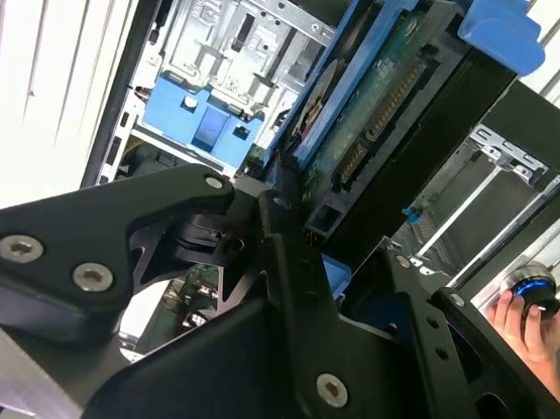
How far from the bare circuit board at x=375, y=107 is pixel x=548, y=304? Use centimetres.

57.5 cm

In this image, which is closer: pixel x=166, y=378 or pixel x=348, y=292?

pixel x=166, y=378

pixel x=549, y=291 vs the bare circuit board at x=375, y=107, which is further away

pixel x=549, y=291

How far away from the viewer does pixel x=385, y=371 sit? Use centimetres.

8.0 cm

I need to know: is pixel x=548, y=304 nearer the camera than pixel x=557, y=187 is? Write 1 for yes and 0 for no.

0

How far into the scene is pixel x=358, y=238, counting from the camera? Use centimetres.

11.8 cm

